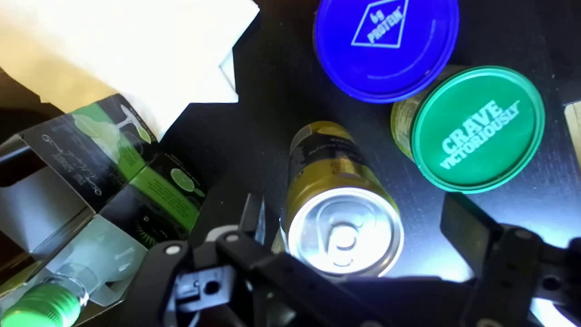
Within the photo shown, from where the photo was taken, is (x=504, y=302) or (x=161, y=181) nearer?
(x=504, y=302)

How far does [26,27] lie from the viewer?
0.253m

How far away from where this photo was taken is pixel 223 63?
268mm

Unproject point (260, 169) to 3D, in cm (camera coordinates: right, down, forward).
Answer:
(-3.0, 0.3, 30.2)

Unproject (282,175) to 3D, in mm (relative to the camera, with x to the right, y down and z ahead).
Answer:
(-10, 9, 304)

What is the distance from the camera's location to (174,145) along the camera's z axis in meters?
0.294

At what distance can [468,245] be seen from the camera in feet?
0.448

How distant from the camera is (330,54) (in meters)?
0.209

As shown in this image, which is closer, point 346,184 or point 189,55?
point 346,184

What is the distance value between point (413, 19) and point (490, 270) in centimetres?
16.4

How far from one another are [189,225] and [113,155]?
0.073 m

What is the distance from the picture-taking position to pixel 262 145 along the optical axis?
0.965 ft

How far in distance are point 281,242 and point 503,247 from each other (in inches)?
9.08

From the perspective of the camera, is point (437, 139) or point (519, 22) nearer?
point (437, 139)

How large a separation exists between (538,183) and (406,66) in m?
0.198

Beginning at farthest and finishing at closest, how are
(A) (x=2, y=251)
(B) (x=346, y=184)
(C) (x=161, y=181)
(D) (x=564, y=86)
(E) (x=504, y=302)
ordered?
(D) (x=564, y=86) → (C) (x=161, y=181) → (A) (x=2, y=251) → (B) (x=346, y=184) → (E) (x=504, y=302)

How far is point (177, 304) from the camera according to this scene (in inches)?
3.70

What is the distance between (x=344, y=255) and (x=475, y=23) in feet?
0.717

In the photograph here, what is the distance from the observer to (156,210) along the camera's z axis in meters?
0.228

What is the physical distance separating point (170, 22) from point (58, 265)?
0.599 feet

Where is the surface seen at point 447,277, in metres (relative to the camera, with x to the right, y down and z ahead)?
(0.159, 0.115, 0.343)

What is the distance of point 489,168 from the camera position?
236 millimetres

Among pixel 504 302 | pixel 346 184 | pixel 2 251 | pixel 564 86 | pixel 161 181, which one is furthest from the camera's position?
pixel 564 86
